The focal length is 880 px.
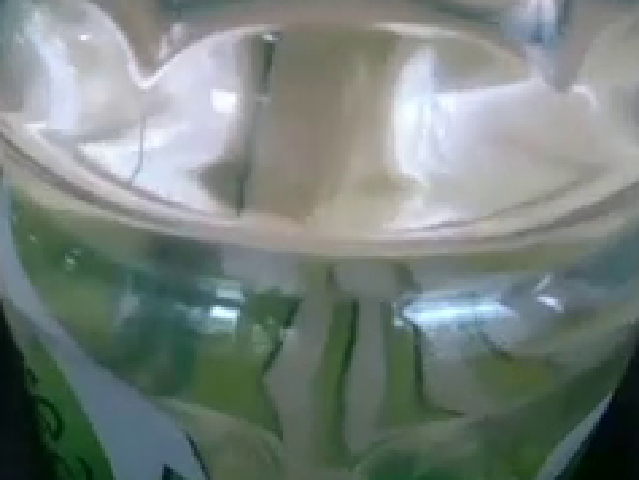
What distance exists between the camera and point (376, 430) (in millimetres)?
76

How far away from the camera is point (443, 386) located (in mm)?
75

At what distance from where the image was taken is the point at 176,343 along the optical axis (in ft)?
0.239

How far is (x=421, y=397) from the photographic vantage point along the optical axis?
0.248ft

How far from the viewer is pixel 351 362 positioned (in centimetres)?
7.4

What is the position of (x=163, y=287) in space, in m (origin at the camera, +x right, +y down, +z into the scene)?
(-0.013, 0.004, 0.073)

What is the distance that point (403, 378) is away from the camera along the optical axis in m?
0.075

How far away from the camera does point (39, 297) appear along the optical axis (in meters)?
0.077

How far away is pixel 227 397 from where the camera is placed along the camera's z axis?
74 mm

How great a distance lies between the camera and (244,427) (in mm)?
75

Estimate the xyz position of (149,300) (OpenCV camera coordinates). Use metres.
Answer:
(-0.014, 0.005, 0.073)

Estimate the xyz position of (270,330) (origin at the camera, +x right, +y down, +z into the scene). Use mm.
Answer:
(-4, 7, 73)
